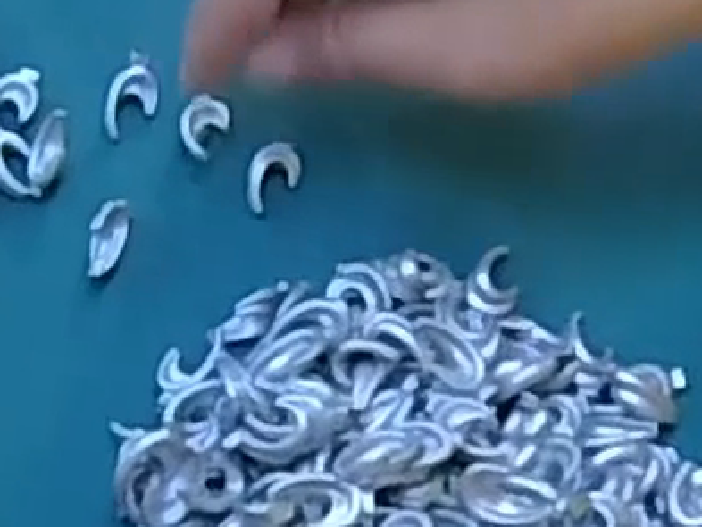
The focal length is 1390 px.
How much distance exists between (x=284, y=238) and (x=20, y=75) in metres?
0.081

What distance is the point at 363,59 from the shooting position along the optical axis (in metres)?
0.306

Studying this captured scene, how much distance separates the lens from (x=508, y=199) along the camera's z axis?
1.148 feet

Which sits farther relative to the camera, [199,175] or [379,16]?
[199,175]

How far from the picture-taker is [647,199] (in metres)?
0.357

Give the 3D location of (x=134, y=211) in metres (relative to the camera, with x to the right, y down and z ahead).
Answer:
(-0.053, -0.013, 0.338)

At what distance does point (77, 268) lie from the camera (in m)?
0.331

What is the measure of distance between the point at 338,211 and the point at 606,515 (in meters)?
0.099

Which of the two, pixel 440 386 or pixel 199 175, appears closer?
pixel 440 386

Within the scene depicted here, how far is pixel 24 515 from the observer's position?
0.312 metres

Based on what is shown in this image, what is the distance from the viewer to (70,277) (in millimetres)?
330

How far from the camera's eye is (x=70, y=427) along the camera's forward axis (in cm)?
31.8

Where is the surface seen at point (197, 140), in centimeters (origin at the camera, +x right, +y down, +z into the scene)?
(-3.9, -3.1, 34.6)

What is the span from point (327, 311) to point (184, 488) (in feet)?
0.168

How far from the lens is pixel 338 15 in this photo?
0.304m

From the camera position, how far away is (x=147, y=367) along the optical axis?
0.321 meters

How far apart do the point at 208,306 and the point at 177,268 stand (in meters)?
0.013

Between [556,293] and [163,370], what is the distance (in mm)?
95

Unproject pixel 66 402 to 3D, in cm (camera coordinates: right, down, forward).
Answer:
(-6.6, 3.2, 32.0)
